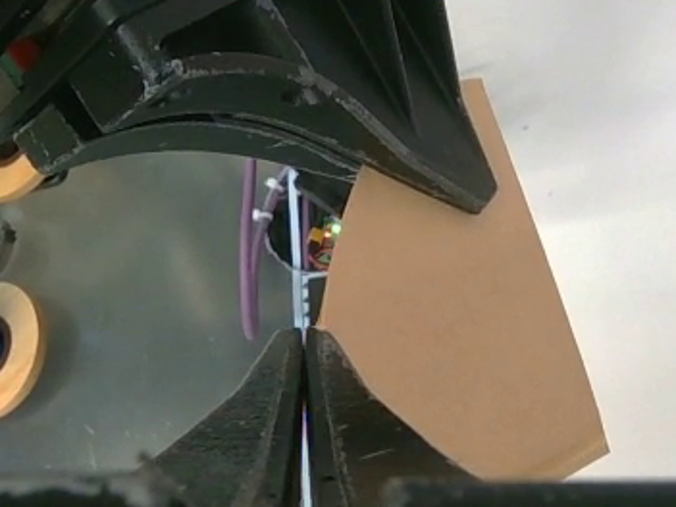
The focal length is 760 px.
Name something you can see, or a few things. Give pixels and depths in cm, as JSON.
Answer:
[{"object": "brown coffee filter", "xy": [455, 311], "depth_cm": 20.1}]

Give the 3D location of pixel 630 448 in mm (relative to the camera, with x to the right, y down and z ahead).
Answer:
(173, 115, 451)

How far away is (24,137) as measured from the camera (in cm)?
14.8

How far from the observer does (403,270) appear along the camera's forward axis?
0.196 metres

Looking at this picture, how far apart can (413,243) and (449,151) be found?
1.03 inches

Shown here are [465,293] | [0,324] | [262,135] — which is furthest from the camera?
[0,324]

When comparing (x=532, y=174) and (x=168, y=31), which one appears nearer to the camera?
(x=168, y=31)

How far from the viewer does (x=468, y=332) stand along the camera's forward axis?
0.201 m

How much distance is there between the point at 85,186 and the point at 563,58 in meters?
0.424

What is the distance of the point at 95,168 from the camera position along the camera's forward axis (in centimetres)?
68.5

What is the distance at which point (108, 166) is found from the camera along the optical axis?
67.9cm

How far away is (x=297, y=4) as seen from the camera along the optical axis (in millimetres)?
164

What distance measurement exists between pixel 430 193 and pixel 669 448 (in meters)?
0.319

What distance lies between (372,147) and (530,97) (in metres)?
0.393

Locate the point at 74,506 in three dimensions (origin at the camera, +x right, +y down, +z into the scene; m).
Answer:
(-0.012, 0.011, 0.033)

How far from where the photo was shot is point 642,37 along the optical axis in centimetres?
52.4

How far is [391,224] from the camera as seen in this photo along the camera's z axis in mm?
199

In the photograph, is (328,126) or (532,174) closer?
(328,126)
